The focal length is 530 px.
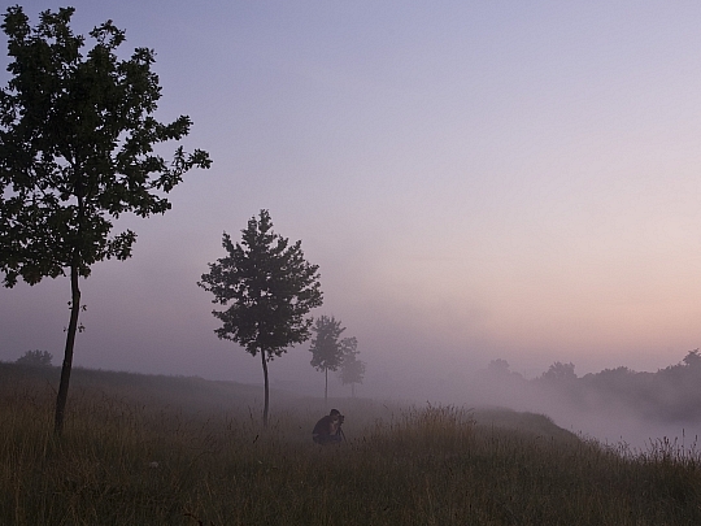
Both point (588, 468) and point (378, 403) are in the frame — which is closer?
point (588, 468)

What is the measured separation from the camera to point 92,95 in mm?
9590

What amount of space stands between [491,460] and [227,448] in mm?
4503

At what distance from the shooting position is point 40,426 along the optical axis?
9.58m

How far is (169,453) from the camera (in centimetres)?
844

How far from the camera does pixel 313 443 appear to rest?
13589mm

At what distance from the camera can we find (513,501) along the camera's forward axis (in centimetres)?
667

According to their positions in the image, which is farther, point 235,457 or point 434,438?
point 434,438

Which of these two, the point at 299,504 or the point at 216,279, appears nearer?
the point at 299,504

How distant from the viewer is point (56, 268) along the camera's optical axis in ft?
33.4

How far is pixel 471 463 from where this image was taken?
9.40m

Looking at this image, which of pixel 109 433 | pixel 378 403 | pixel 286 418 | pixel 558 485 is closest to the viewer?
pixel 558 485

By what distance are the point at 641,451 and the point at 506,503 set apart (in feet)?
16.9

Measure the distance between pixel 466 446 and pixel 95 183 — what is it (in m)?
8.82

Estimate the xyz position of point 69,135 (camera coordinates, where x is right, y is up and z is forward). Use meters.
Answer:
(-5.34, 2.45, 10.23)

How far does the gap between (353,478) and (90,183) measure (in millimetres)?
7071

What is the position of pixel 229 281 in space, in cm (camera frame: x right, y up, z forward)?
(-600, -84, 2698)

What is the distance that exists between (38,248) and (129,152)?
237 cm

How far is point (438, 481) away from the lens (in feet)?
24.9

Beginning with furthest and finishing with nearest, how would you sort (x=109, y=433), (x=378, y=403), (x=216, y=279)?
(x=378, y=403) → (x=216, y=279) → (x=109, y=433)

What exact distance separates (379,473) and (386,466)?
512 millimetres

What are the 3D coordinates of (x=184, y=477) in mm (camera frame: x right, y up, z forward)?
(-2113, -2729, 7171)

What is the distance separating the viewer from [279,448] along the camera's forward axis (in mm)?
10464
